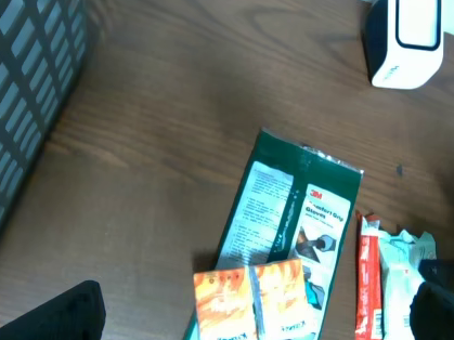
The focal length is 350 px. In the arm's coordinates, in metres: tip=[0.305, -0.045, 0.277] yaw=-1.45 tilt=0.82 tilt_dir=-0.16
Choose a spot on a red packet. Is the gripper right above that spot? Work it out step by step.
Red packet: pixel (368, 311)
Where the gripper would land: (173, 295)
Error right in the image ~ 0.218 m
Error up in the image ~ -0.014 m
Image right, in the arm's axes = (cos(yaw), sin(yaw)) = (cos(-1.45), sin(-1.45)) = (0.121, -0.993)
Image up, in the arm's axes = (-sin(yaw), cos(yaw)) = (0.993, 0.121)
Move = error right * image right + error up * image up = 0.218 * (0.121, -0.993) + (-0.014) * (0.993, 0.121) = (0.012, -0.218) m
Goal = tip + move = (0.305, -0.045) + (0.012, -0.218) = (0.317, -0.263) m
Distance to move = sqrt(0.012**2 + (-0.218)**2) = 0.218 m
Lined up (within 0.02 m)? 0.218 >= 0.02, so no
